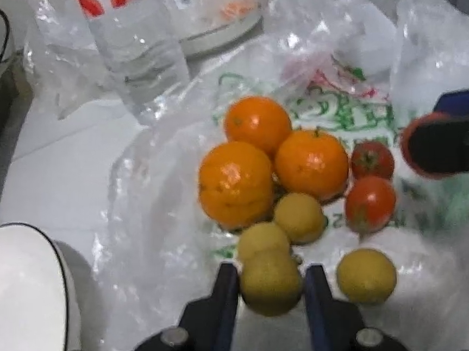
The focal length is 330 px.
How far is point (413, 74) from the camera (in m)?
0.232
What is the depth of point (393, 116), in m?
0.222
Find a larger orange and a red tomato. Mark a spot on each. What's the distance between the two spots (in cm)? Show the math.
Larger orange: at (236, 183), depth ≈ 15.7 cm
Red tomato: at (369, 207), depth ≈ 15.4 cm
Gap in the image plane ≈ 6.4 cm
Depth gap = 15.7 - 15.4 = 0.3 cm
Total distance = √(gap in the image plane² + depth gap²) = √(6.4² + 0.3²) = 6.4 cm
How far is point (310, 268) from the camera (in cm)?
11.6
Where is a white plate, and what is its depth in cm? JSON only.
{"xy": [0, 317], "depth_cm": 15.6}
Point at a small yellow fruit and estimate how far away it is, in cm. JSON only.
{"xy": [366, 273], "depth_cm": 12.9}
